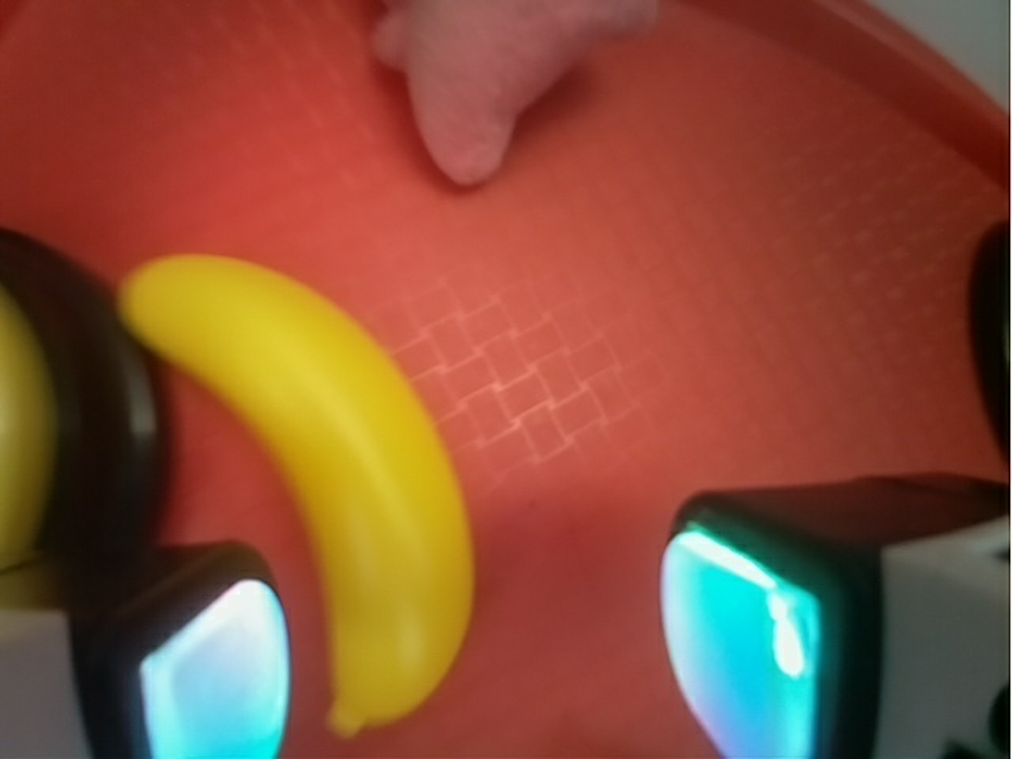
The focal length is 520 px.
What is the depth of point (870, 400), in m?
0.12
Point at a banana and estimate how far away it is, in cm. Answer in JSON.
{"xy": [342, 422], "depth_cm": 8.2}
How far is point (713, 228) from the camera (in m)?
0.12
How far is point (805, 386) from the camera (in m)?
0.12
